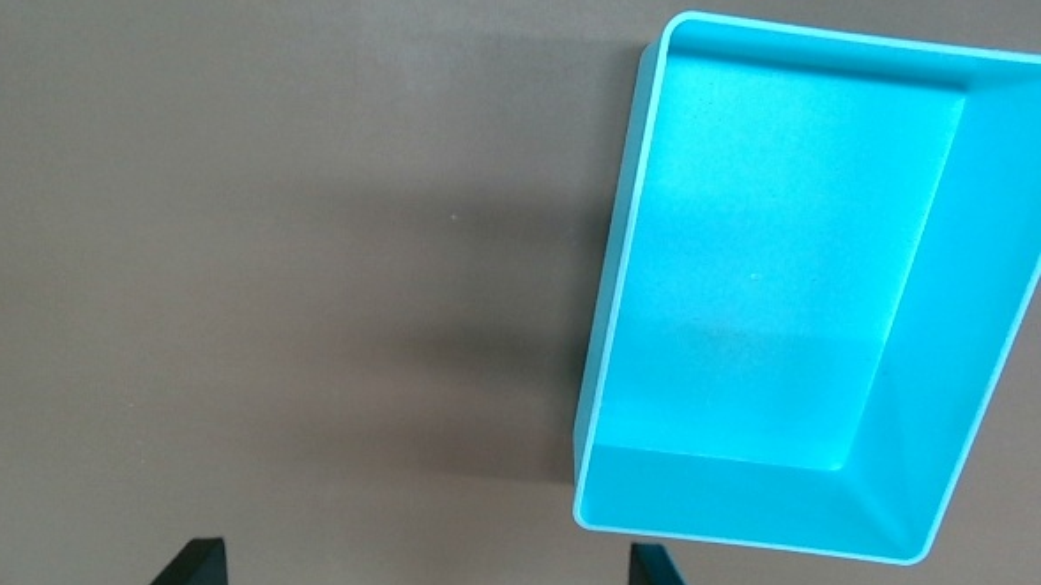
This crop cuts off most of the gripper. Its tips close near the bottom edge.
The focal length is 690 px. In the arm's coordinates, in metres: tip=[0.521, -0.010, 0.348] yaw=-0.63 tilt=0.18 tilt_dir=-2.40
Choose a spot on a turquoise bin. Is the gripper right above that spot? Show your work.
Turquoise bin: pixel (819, 278)
Spot straight below the gripper: (476, 254)
Error right in the picture ≈ 0.249 m
Error up in the picture ≈ -0.019 m
Picture right, in the arm's axes = (cos(yaw), sin(yaw)) = (cos(-0.63), sin(-0.63)) = (0.808, -0.589)
Picture up, in the arm's axes = (-sin(yaw), cos(yaw)) = (0.589, 0.808)
Move = error right × picture right + error up × picture up = 0.249 × (0.808, -0.589) + (-0.019) × (0.589, 0.808) = (0.190, -0.162) m
New position = tip + move = (0.521, -0.010) + (0.190, -0.162) = (0.711, -0.172) m
Distance to move = √(0.190² + (-0.162)²) = 0.250 m
Lined up (within 0.02 m)? 0.250 ≥ 0.02, so no
